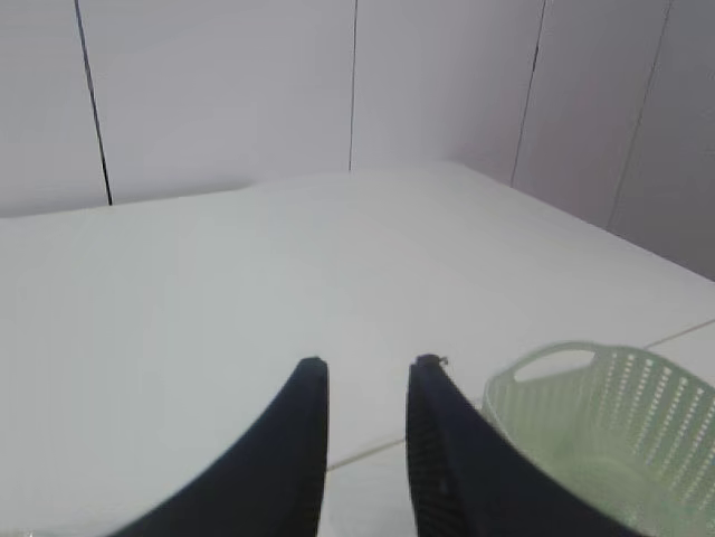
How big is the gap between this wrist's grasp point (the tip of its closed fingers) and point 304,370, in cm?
1.8

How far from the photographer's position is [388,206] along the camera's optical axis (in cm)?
84.9

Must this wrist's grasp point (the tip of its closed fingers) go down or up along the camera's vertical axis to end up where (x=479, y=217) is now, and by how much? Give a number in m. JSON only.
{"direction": "up", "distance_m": 0.081}

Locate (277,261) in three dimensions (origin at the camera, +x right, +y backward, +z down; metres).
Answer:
(-0.099, -0.673, 0.013)

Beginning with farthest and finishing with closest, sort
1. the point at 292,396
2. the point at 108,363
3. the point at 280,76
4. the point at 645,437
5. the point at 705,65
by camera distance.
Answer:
the point at 705,65 → the point at 280,76 → the point at 108,363 → the point at 645,437 → the point at 292,396

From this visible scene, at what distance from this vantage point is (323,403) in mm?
103

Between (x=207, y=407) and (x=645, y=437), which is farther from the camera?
(x=207, y=407)

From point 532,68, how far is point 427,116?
0.799 ft

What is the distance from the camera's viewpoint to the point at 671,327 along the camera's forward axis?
584mm

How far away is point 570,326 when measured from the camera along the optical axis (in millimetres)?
577

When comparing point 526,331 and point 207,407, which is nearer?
point 207,407

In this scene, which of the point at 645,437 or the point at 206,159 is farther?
the point at 206,159

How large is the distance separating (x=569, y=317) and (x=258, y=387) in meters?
0.338

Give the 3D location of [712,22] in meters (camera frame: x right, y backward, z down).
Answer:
(0.705, -1.101, -0.453)

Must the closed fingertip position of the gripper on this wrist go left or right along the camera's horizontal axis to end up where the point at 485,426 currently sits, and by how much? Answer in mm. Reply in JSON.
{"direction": "right", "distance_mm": 18}

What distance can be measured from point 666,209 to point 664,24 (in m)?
0.401

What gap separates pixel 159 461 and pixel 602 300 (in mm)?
487

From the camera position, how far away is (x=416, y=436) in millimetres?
105

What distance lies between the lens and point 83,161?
786 mm

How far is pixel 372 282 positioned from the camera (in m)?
0.637

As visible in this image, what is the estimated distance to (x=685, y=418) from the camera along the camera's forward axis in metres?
0.373

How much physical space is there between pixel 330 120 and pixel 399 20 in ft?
0.645

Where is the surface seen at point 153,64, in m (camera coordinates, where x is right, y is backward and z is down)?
(-0.285, -0.772, -0.259)

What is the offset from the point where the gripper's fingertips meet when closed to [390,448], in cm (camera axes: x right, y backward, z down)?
(2.2, -29.7, 11.7)

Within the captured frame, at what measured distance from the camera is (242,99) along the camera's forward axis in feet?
2.791

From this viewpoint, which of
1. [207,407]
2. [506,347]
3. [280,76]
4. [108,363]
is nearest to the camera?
[207,407]

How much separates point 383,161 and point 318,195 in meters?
0.196
